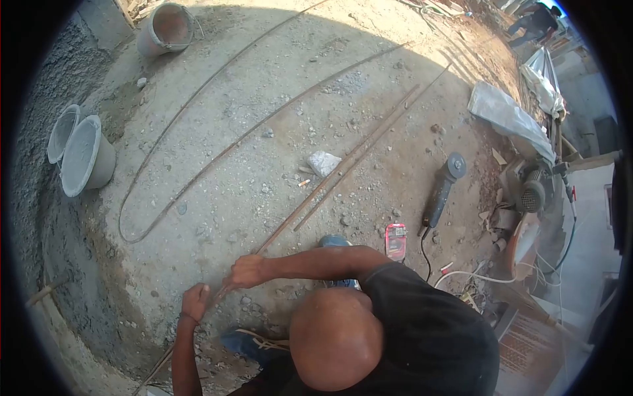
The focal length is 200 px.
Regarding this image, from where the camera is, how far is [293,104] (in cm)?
58.8

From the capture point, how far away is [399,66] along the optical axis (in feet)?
2.199

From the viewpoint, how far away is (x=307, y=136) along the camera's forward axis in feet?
1.960

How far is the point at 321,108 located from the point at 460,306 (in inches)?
24.79

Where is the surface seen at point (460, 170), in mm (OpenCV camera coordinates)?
(512, -118, 598)

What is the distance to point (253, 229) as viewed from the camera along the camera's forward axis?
0.543 m

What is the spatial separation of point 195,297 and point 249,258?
18.8 cm

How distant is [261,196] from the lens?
0.558 m

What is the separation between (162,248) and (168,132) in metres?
0.354

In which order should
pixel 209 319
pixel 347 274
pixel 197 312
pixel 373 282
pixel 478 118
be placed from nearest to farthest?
pixel 373 282 < pixel 347 274 < pixel 197 312 < pixel 209 319 < pixel 478 118

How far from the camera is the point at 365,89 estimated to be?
640mm

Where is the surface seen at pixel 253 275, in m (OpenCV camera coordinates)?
(-0.154, 0.169, 0.435)

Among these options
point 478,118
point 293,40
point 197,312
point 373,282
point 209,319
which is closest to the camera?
point 373,282

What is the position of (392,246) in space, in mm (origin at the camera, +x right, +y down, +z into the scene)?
(243, 143, 636)

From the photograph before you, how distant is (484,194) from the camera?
69.1 centimetres

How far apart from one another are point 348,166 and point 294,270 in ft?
1.165

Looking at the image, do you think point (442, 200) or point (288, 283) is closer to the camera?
point (288, 283)

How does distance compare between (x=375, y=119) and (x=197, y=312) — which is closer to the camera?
(x=197, y=312)

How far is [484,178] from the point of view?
68.9 cm

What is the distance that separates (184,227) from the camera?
1.581 feet

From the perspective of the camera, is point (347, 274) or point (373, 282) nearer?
point (373, 282)

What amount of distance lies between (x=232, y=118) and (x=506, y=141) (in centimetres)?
134.6

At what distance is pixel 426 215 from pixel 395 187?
15.1 centimetres
